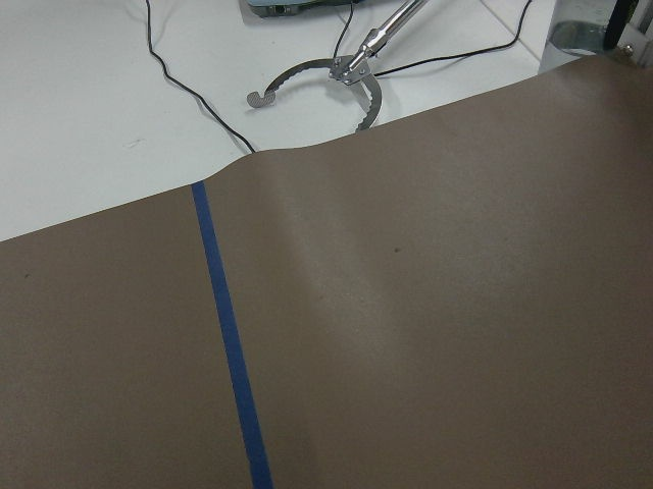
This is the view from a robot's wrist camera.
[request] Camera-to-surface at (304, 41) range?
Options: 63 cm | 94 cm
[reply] 63 cm
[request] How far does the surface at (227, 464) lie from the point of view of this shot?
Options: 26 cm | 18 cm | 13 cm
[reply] 26 cm
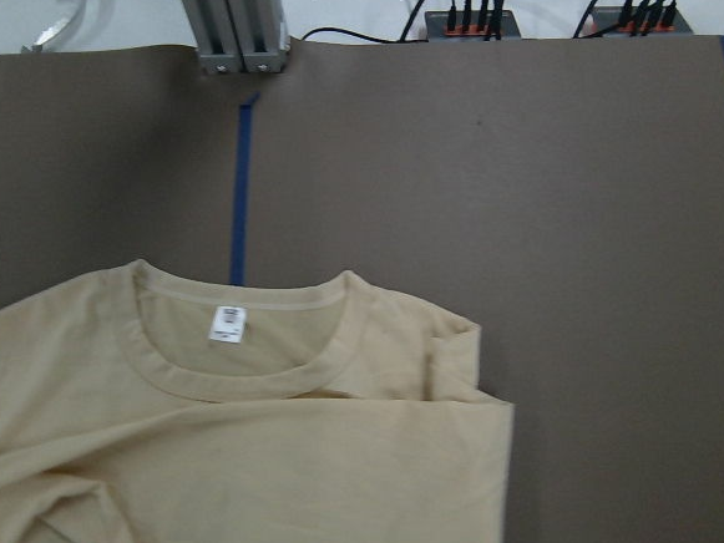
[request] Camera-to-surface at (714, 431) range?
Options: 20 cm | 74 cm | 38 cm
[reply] 38 cm
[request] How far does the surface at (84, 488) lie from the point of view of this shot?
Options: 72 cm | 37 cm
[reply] 37 cm
